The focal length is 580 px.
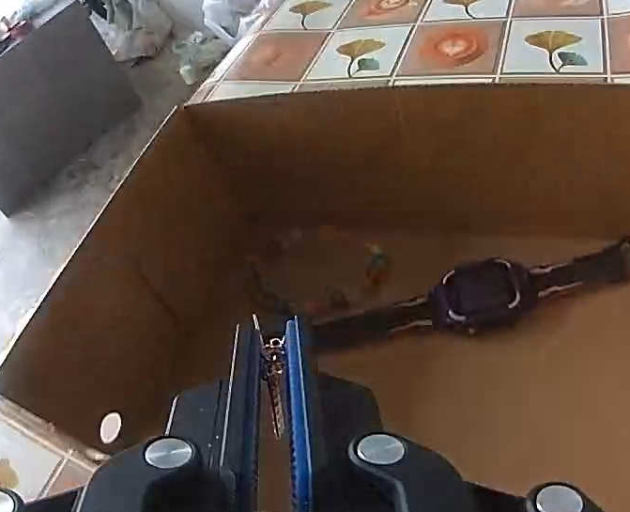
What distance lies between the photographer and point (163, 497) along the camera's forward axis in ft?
0.245

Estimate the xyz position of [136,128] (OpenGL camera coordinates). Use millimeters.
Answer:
(-525, 373, -1612)

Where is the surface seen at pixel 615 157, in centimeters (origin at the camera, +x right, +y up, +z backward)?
(16.0, 4.8, -27.3)

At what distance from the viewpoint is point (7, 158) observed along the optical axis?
4.795 feet

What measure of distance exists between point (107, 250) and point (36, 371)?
82mm

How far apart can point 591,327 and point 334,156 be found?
185 millimetres

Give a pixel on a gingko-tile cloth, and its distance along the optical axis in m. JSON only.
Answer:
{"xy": [517, 20], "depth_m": 0.508}

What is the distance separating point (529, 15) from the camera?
0.508 m

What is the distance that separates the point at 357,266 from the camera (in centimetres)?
37.3

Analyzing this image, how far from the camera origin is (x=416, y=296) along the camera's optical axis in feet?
1.136

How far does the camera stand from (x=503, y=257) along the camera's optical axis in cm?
34.1

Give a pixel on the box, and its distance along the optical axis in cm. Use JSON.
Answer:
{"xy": [106, 256], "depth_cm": 31.3}

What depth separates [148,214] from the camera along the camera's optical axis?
342 millimetres

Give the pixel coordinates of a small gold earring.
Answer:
(274, 379)

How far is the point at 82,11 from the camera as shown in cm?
141.8

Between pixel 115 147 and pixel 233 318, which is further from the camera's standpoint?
pixel 115 147

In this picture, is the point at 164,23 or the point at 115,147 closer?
the point at 115,147

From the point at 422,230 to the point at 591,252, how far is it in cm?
11.1

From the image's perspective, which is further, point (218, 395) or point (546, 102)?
point (546, 102)

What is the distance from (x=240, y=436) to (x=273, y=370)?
0.130ft
